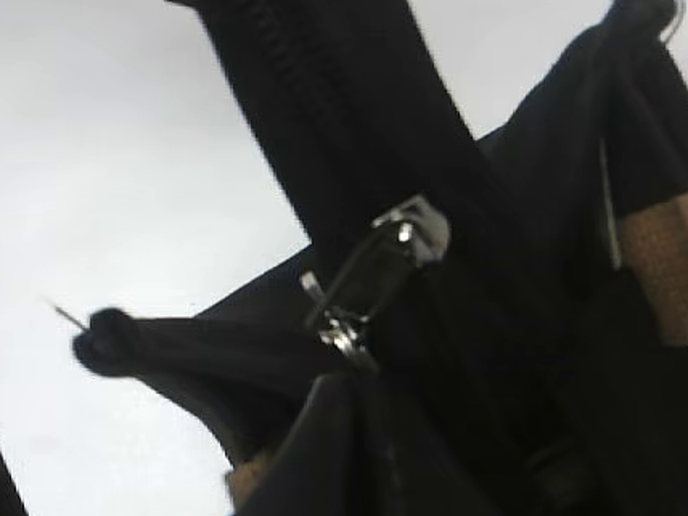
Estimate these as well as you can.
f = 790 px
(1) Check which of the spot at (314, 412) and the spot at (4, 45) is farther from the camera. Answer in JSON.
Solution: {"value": "spot at (4, 45)"}
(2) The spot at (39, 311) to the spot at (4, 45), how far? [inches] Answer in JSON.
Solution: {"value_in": 4.4}
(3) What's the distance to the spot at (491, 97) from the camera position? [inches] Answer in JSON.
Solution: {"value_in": 12.5}
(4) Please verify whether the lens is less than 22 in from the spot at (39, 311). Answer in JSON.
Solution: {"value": true}
